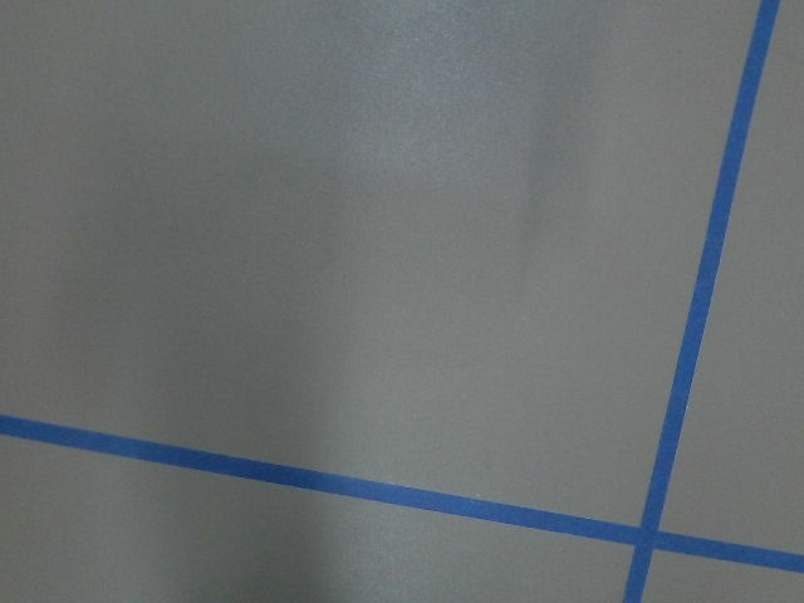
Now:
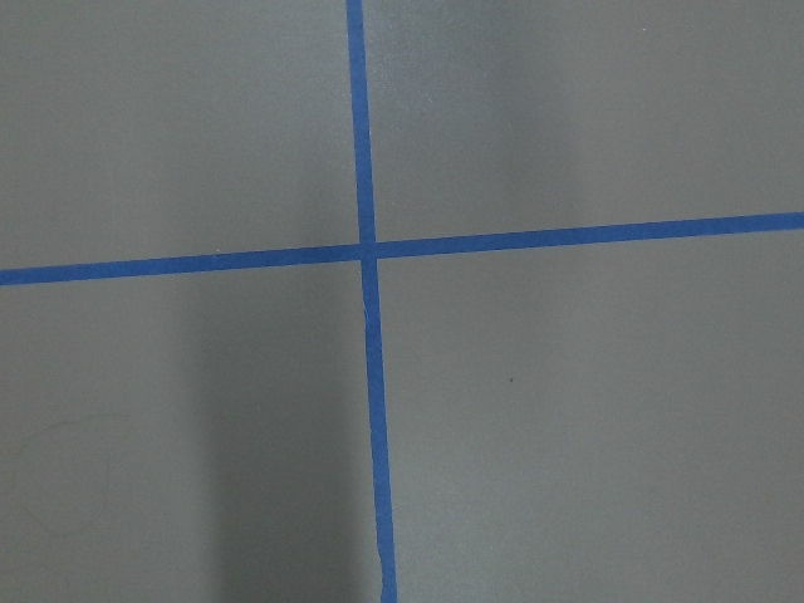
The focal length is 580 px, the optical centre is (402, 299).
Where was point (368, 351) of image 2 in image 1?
out of view
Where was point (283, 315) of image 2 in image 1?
[529, 587]
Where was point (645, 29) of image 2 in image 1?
out of view
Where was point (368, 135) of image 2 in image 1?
[685, 406]
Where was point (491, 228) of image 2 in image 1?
[786, 545]
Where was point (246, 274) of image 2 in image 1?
[500, 530]
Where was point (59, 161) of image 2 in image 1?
[305, 334]
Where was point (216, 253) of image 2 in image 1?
[472, 497]
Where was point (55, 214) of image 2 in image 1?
[284, 399]
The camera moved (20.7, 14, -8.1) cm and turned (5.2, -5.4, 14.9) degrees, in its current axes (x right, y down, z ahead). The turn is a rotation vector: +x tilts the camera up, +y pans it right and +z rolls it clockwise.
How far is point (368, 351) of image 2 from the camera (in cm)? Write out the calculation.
Match in image 1: out of view, so can't triangulate
Estimated depth ≈ 35.5 cm
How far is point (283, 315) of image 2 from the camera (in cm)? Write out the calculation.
Match in image 1: (529, 587)
Lens distortion: small
With the camera's turn undone = (529, 587) rotated by (-5.2, 5.4, -14.9) degrees = (679, 612)
Parallax in x = 679 - 283 = 396 px
Pixels from centre = 679 - 402 = 277 px
Depth = (focal length · move right - pixels from centre · move ahead) / parallax = (580 · 20.7 - 277 · (-8.1)) / 396 = (12006 - (-2243.7)) / 396 = 14249.7 / 396 = 36.0 cm
